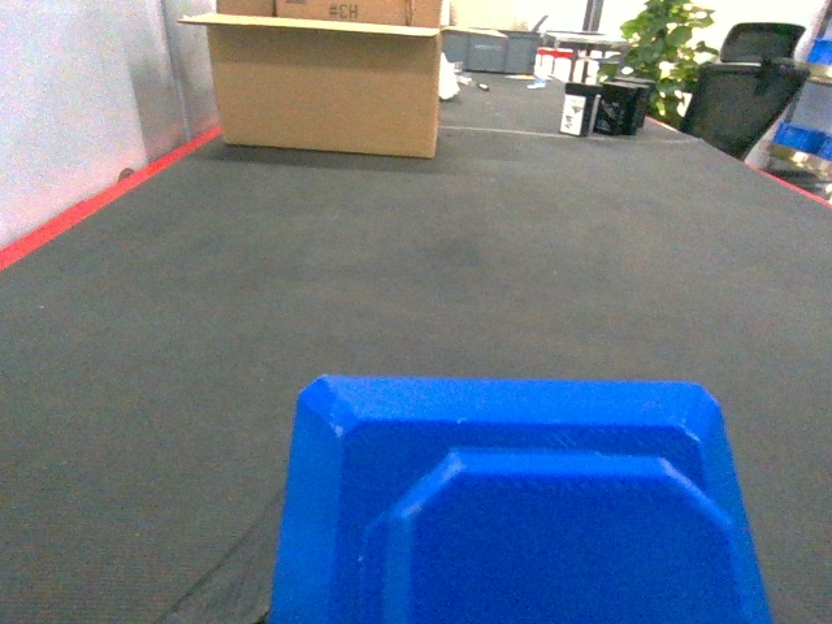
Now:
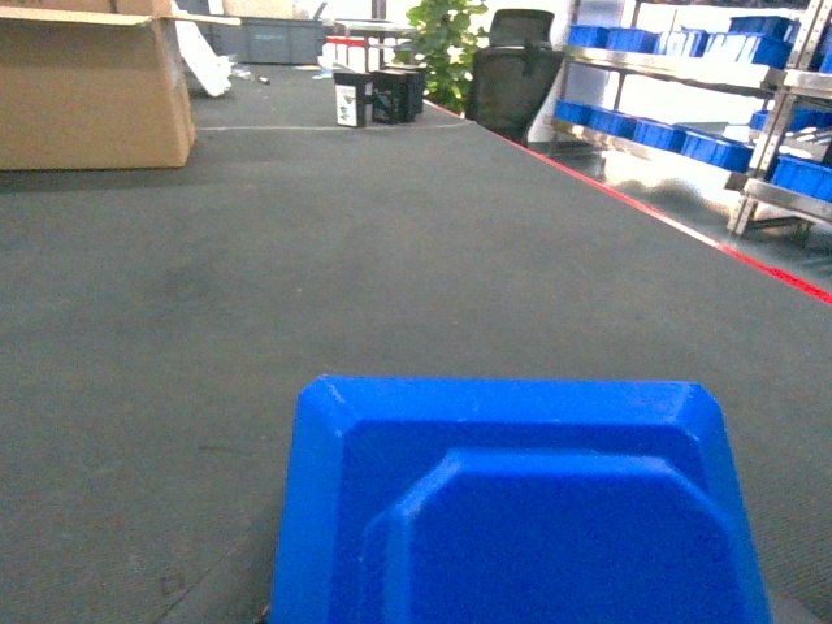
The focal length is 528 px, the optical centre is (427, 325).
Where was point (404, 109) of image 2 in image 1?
[628, 123]
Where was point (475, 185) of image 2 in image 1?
[708, 200]
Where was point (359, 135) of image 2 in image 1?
[583, 144]
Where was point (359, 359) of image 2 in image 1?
[619, 336]
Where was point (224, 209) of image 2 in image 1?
[475, 197]
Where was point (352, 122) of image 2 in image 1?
[576, 131]
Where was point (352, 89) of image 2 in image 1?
[582, 99]
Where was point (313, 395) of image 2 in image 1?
on the gripper
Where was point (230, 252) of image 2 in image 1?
[488, 233]
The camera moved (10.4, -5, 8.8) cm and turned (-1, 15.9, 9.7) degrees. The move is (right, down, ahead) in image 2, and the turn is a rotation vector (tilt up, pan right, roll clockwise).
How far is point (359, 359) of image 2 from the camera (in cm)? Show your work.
In image 1: (619, 336)
Lens distortion: small
Without the rotation = (619, 336) rotated by (1, -15.9, -9.7) degrees = (464, 308)
Disparity in x = 464 - 359 = 105 px
Pixels from centre = 464 - 427 = 37 px
Depth = (focal length * move right - pixels from centre * move ahead) / disparity = (528 * 10.4 - 37 * 8.8) / 105 = (5491.2 - 325.6) / 105 = 5165.6 / 105 = 49.2 cm
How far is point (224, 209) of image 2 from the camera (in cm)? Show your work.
In image 1: (475, 197)
Lens distortion: small
Without the rotation = (475, 197) rotated by (1, -15.9, -9.7) degrees = (304, 191)
Disparity in x = 304 - 224 = 80 px
Pixels from centre = 304 - 427 = -123 px
Depth = (focal length * move right - pixels from centre * move ahead) / disparity = (528 * 10.4 - (-123) * 8.8) / 80 = (5491.2 - (-1082.4)) / 80 = 6573.6 / 80 = 82.2 cm
